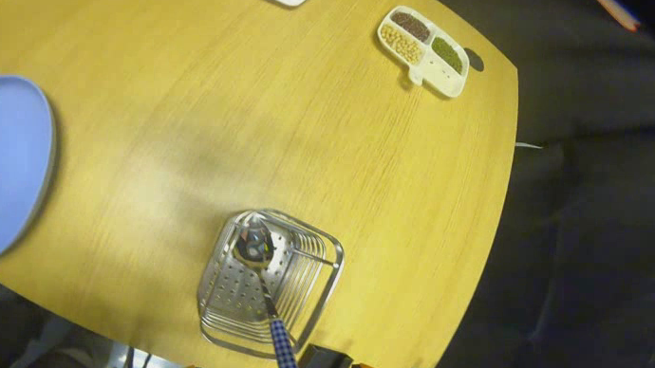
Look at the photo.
In this image, the depth of point [443, 93] is roughly 16.1in.
distance from the round wooden table at [199, 117] to point [362, 302] is roughly 10.9in
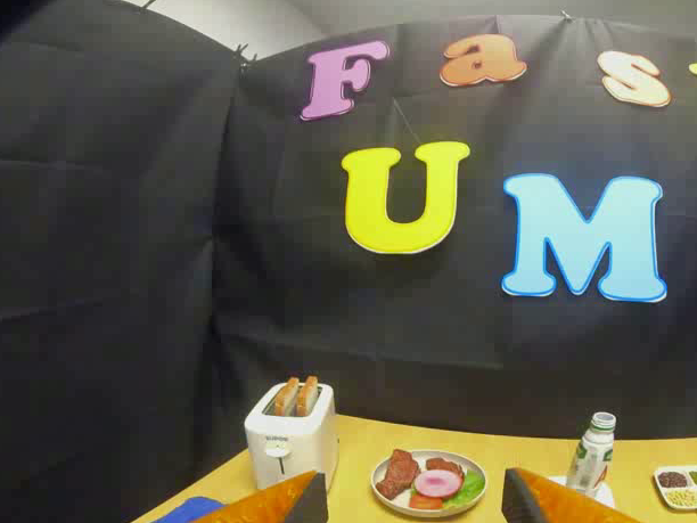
In this image, the depth of the small bottle at [593, 452] is roughly 14.0in.
distance from point [346, 263] to the white toaster at [293, 432] is roughly 18.4in
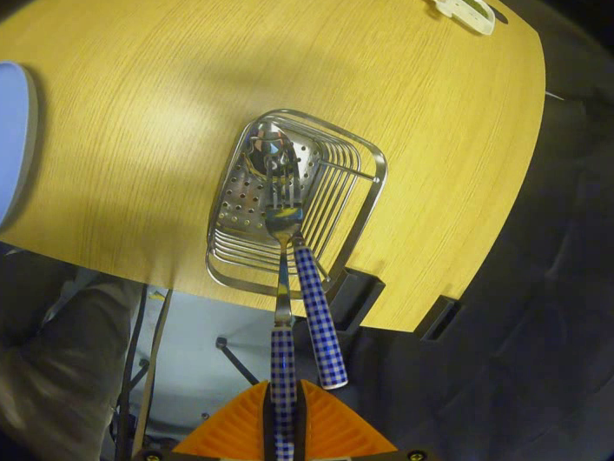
In this image, the depth of point [355, 121] is roughly 9.1in.
distance from the wooden table at [160, 78] to point [203, 194] is roughly 5.0in
